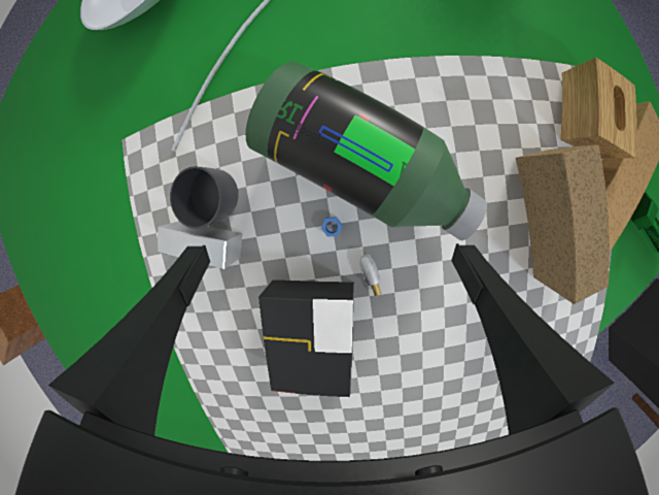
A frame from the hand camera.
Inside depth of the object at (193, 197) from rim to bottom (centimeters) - 2.6 centimeters
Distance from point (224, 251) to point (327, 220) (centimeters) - 7.3 centimeters
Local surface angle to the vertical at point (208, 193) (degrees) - 90 degrees
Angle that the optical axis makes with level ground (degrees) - 75 degrees
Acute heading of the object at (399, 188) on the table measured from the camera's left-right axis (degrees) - 29 degrees
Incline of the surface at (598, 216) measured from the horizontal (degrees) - 0 degrees
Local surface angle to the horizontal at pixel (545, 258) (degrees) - 90 degrees
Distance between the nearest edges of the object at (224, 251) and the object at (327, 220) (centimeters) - 6.1 centimeters
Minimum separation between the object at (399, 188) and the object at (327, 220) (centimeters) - 2.1 centimeters
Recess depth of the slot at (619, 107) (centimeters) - 1.0 centimeters
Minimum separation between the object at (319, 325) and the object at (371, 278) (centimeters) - 0.8 centimeters
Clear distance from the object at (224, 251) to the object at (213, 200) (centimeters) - 0.5 centimeters
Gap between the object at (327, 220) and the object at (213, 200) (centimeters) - 6.6 centimeters
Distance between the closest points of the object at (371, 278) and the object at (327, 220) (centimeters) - 2.2 centimeters
